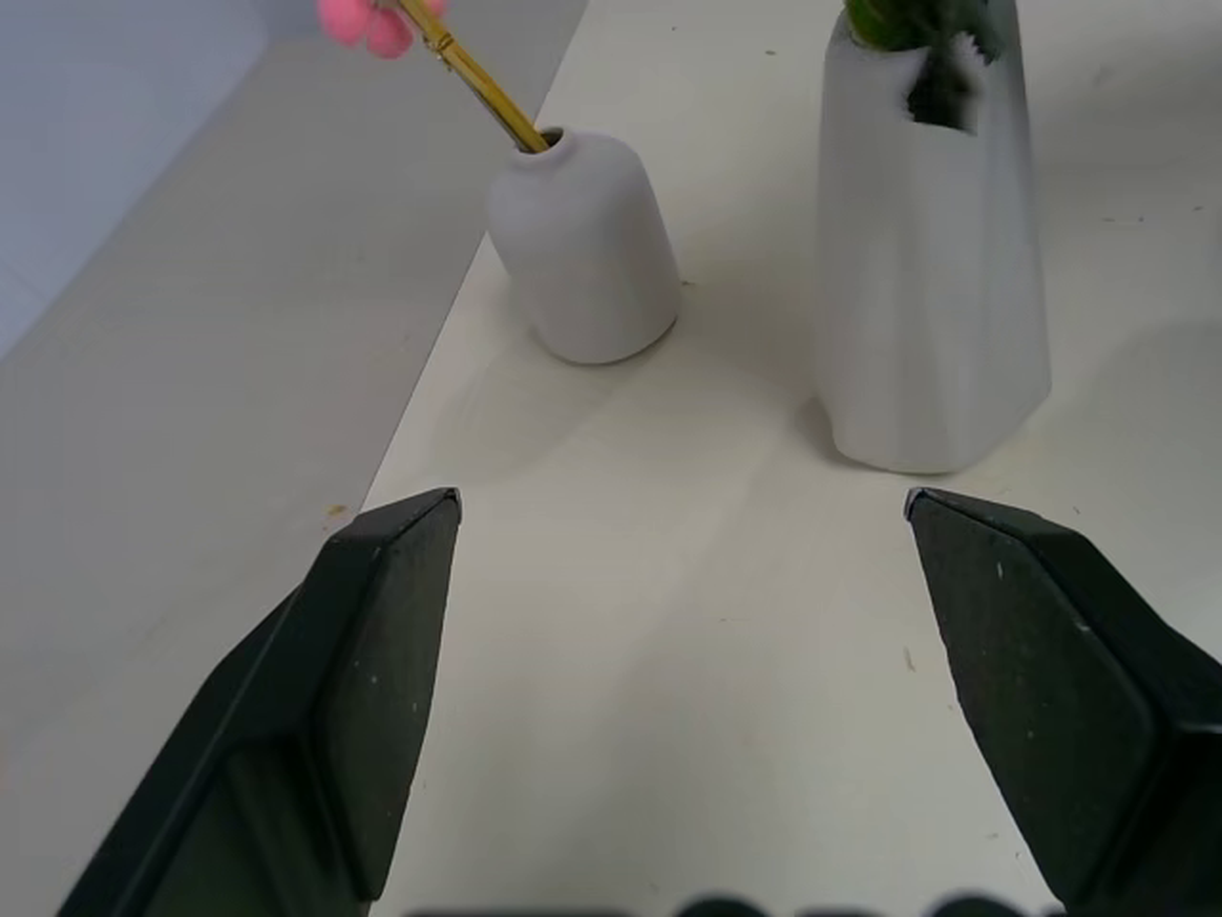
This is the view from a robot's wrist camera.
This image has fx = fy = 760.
- What gripper opening do I need for the shorter rounded white vase at (583,243)? In inches, please. Answer in JSON.
- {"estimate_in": 2.9}
- Between the taller faceted matte white vase at (928,247) and the shorter rounded white vase at (583,243), which is at greater depth? Answer in JSON.
- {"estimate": "shorter rounded white vase"}
- how far between the taller faceted matte white vase at (928,247) and the shorter rounded white vase at (583,243)
In inches, please. Answer in JSON.
- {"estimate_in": 5.8}
